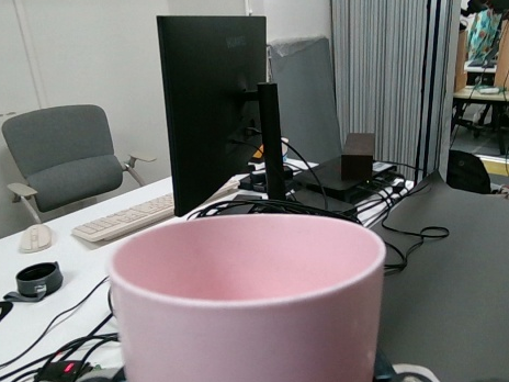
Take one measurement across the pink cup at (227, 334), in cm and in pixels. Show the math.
Actual span ≈ 5.8 cm
Opposite edges: (121, 334), (376, 334)
Span in the image = 376 − 121 = 255 px
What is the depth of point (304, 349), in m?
0.08
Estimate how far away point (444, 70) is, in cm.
107.3
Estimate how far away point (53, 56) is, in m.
2.00
